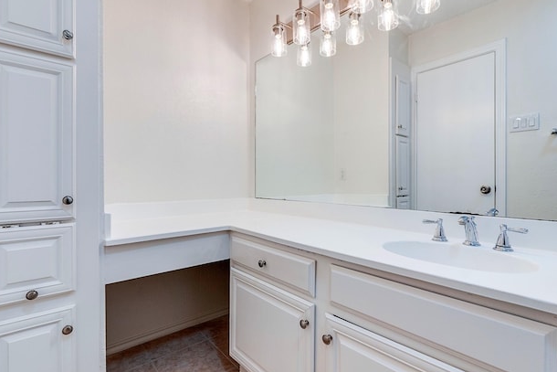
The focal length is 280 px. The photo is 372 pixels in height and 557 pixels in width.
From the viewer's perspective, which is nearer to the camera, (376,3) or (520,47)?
(520,47)

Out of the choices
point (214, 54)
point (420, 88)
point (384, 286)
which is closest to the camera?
point (384, 286)

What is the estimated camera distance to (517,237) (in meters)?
1.01

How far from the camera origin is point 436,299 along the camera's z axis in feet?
2.34

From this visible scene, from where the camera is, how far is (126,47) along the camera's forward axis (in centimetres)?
161

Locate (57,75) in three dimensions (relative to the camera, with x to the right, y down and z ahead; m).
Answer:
(-0.77, -0.39, 0.98)

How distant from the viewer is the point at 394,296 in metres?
0.79

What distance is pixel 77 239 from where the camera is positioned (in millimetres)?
1020

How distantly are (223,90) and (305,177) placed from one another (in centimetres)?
88

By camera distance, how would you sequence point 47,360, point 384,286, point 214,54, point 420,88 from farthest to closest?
point 214,54 > point 420,88 > point 47,360 > point 384,286

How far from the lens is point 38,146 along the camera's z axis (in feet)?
3.09

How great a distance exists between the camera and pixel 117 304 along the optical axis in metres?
1.69

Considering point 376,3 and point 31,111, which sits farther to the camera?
point 376,3

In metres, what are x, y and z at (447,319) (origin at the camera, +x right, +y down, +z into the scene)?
(0.41, 0.32, 0.69)

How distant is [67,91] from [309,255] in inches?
41.3

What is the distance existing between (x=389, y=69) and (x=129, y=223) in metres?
1.59

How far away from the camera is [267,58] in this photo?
2.04m

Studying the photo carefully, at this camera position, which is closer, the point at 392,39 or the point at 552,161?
the point at 552,161

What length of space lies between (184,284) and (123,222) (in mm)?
654

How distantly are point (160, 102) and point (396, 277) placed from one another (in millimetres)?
1625

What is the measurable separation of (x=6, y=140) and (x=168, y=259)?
2.38 ft

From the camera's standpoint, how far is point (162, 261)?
4.21 ft

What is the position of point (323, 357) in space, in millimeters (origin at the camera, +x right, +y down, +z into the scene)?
(160, 611, 1003)
